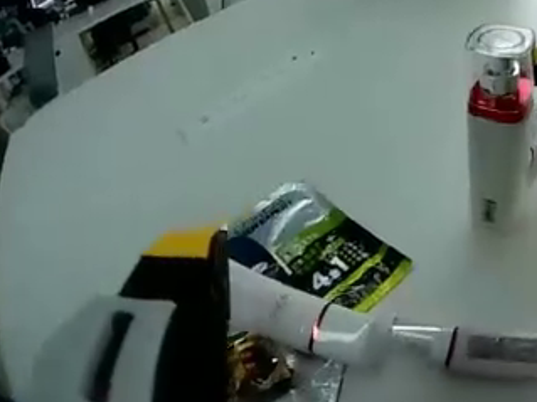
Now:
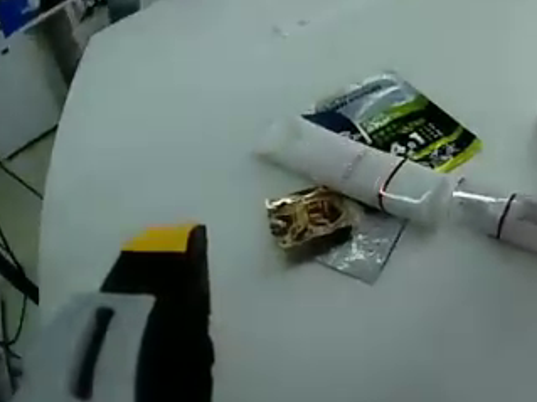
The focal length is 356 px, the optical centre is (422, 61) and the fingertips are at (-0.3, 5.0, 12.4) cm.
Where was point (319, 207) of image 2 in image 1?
[252, 355]
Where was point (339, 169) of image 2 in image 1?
[263, 314]
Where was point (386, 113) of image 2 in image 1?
[301, 236]
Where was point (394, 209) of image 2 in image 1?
[330, 355]
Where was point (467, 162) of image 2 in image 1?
[398, 286]
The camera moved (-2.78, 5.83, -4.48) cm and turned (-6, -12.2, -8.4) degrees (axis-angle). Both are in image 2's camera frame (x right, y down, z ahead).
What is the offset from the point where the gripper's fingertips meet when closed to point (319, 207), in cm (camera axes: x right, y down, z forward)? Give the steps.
Same point in image 1: (252, 355)
Lens distortion: too large to triangulate
Estimated depth ≈ 25.0 cm
Right of the camera ≈ -8.0 cm
Down from the camera ≈ 11.3 cm
Offset = (right, down, depth) - fingertips = (-8.0, 11.3, 25.0) - (-0.3, 5.0, 12.4) = (-7.7, 6.3, 12.6) cm
Between the fingers? no
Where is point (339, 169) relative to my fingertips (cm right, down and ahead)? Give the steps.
Same point in image 1: (263, 314)
Lens distortion: too large to triangulate
Estimated depth ≈ 26.3 cm
Right of the camera ≈ -6.5 cm
Down from the camera ≈ 8.4 cm
Offset = (right, down, depth) - fingertips = (-6.5, 8.4, 26.3) - (-0.3, 5.0, 12.4) = (-6.2, 3.4, 13.9) cm
Between the fingers? no
